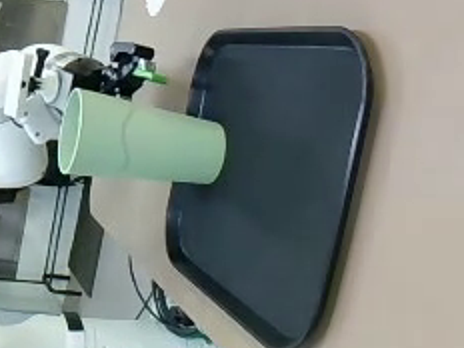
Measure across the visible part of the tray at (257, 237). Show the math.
True size: about 26.6 cm
Edge pixels: (238, 321), (295, 29)
Size in the image = sqrt((295 - 238)^2 + (321 - 29)^2) = 298 px
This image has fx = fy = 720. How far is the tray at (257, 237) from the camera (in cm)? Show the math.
Distance = focal length * true size / size in the image = 720 * 26.6 / 298 = 64.3 cm
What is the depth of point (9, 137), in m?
0.95
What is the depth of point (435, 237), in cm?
43.2
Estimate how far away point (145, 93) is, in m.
1.01
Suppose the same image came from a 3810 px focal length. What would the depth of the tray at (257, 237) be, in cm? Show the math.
Distance = focal length * true size / size in the image = 3810 * 26.6 / 298 = 340.1 cm
